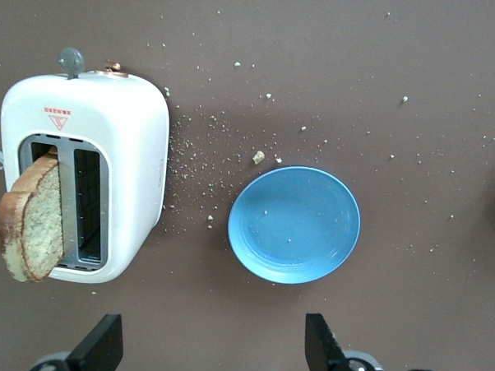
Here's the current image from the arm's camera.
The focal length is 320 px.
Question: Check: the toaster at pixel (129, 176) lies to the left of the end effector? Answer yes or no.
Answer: yes

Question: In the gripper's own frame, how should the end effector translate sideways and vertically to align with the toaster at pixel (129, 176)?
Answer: The gripper should go 95 mm to the left and 73 mm up.

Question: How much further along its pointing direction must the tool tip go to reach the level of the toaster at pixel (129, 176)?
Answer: Roughly 161 mm ahead of the tips.

